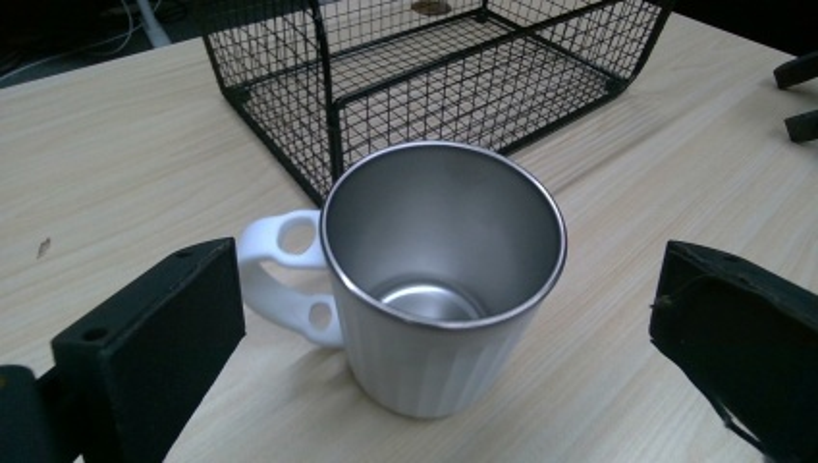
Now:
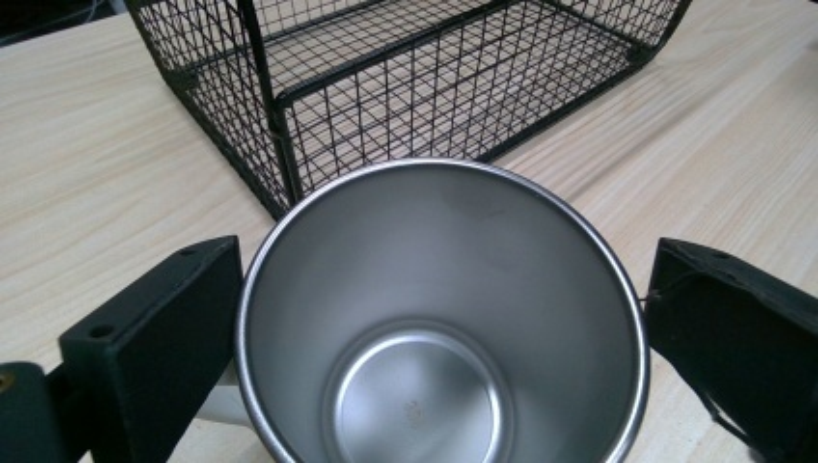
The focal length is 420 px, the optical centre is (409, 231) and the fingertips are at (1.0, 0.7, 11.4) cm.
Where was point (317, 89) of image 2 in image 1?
[361, 99]
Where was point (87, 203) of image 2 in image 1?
[165, 186]
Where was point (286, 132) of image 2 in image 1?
[338, 127]
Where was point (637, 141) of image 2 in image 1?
[608, 154]
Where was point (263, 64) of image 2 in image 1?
[327, 75]
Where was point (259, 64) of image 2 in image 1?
[325, 75]
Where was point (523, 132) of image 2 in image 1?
[513, 143]
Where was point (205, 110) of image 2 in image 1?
[257, 119]
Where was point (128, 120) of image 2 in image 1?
[193, 125]
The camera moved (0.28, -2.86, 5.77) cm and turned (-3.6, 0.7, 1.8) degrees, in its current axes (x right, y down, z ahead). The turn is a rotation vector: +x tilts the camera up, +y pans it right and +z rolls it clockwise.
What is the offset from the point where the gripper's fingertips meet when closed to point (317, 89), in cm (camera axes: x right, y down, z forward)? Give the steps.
In image 1: (361, 99)
Lens distortion: small
With the camera's turn undone = (361, 99) rotated by (3.6, -0.7, -1.8) degrees = (350, 71)
Disparity in x = 350 - 317 = 33 px
Pixels from centre = 350 - 409 = -59 px
Depth = (focal length · move right - pixels from centre · move ahead) / disparity = (420 · 0.28 - (-59) · 5.77) / 33 = (117.6 - (-340.43)) / 33 = 458.03 / 33 = 13.9 cm
Right of the camera = (x - centre x) · depth / focal length = (317 - 409) · 13.9 / 420 = -3.0 cm
Down from the camera = (y - centre y) · depth / focal length = (89 - 231) · 13.9 / 420 = -4.7 cm
From the fingertips = (right, down, depth) - fingertips = (-3.0, -4.7, 13.9) - (1.0, 0.7, 11.4) = (-4.0, -5.4, 2.5) cm
Between the fingers? no
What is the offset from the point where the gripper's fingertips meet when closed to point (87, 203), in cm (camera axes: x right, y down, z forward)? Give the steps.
In image 1: (165, 186)
Lens distortion: small
With the camera's turn undone = (165, 186) rotated by (3.6, -0.7, -1.8) degrees = (154, 167)
Disparity in x = 154 - 87 = 67 px
Pixels from centre = 154 - 409 = -255 px
Depth = (focal length · move right - pixels from centre · move ahead) / disparity = (420 · 0.28 - (-255) · 5.77) / 67 = (117.6 - (-1471.35)) / 67 = 1588.95 / 67 = 23.7 cm
Right of the camera ≈ -18.4 cm
Down from the camera ≈ -1.6 cm
From the fingertips = (right, down, depth) - fingertips = (-18.4, -1.6, 23.7) - (1.0, 0.7, 11.4) = (-19.4, -2.3, 12.3) cm
Between the fingers? no
